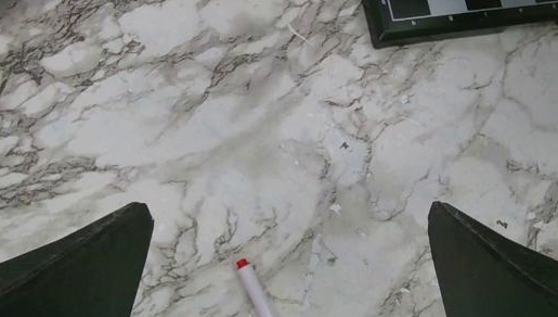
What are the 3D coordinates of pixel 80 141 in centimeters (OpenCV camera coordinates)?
(-13.5, -1.2, 33.0)

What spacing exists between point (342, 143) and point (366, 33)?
0.303 ft

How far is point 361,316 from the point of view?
0.329m

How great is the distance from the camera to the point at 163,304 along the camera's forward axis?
1.041 ft

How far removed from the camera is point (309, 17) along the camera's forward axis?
1.192 feet

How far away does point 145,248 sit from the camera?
5.87 inches

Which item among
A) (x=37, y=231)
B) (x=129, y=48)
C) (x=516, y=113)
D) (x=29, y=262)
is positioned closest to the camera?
(x=29, y=262)

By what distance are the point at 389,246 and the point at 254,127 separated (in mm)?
132

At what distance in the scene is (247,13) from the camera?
35.9cm

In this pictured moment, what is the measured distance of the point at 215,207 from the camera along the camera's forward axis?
33.1 centimetres

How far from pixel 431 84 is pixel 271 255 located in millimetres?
183

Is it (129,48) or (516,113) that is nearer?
(129,48)

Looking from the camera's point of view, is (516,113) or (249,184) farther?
(516,113)

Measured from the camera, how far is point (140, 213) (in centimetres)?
14.5

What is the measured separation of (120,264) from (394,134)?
266mm

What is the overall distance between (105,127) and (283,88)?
12.8 cm

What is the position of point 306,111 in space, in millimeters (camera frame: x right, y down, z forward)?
(21, -35, 350)

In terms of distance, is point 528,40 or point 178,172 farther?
point 528,40

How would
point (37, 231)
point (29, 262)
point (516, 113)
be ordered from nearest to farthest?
point (29, 262), point (37, 231), point (516, 113)

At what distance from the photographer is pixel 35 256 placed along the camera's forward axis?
0.333 feet

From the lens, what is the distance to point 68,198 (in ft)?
1.059

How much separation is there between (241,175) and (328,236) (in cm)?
7.6

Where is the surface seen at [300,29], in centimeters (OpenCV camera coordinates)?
(1.7, -9.9, 36.1)
